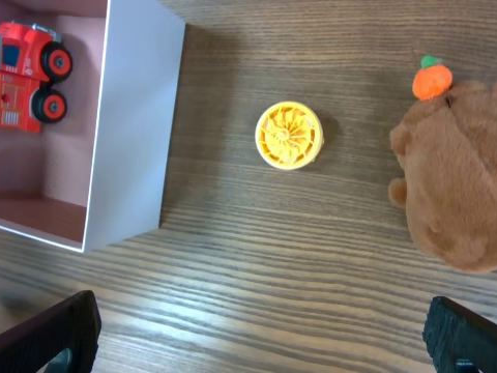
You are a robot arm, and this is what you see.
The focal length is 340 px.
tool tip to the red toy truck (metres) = 0.324
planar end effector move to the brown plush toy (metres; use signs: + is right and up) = (0.103, 0.001)
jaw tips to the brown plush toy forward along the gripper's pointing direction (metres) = 0.075
